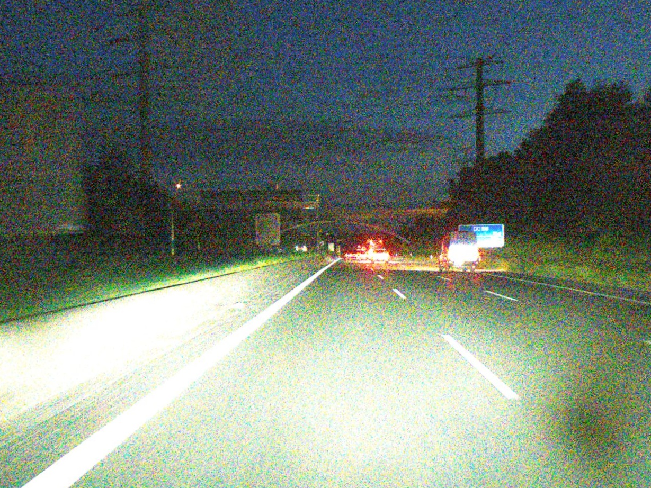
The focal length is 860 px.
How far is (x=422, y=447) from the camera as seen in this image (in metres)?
6.58

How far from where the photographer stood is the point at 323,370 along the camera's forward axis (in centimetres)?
1077

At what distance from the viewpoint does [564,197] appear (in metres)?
75.4

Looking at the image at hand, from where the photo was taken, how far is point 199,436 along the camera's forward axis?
704cm

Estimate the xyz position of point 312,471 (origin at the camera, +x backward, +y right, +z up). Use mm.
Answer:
(-5866, -85, -1483)

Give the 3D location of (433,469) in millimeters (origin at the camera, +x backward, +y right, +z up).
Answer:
(-5958, 753, -1507)

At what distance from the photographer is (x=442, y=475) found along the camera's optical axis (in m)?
5.82

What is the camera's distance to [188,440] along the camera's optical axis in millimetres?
6856

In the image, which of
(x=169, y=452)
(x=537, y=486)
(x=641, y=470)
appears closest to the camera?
(x=537, y=486)

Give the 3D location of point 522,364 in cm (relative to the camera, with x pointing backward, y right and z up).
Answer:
(-1144, 265, -156)

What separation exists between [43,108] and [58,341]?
4623 millimetres

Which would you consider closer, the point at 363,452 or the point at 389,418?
the point at 363,452

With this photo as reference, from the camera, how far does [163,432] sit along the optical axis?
7.14m

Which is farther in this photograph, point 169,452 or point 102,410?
point 102,410

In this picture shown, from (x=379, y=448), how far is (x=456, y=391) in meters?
2.73

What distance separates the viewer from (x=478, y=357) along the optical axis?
477 inches

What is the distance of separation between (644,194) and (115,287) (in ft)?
151

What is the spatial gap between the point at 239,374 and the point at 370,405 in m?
2.44

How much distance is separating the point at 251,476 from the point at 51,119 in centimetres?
851

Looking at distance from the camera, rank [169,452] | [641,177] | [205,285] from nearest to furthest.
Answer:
[169,452] < [205,285] < [641,177]

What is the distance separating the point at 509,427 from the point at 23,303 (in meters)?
4.93

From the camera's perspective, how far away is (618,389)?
30.7ft
